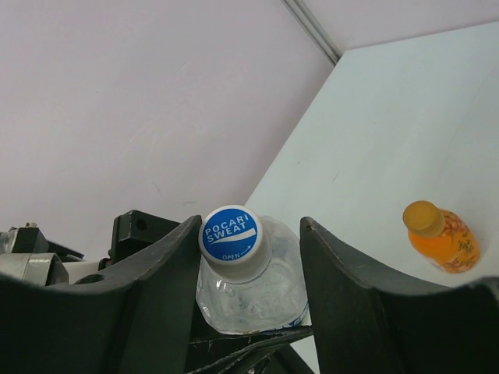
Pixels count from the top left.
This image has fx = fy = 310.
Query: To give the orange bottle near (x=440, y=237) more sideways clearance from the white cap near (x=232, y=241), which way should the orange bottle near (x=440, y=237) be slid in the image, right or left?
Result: Right
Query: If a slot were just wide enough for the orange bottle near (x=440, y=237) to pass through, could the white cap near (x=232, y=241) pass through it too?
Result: Yes
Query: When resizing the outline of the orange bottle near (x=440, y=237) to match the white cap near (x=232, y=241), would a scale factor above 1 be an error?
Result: Yes
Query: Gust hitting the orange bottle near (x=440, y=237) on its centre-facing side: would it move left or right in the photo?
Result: Right
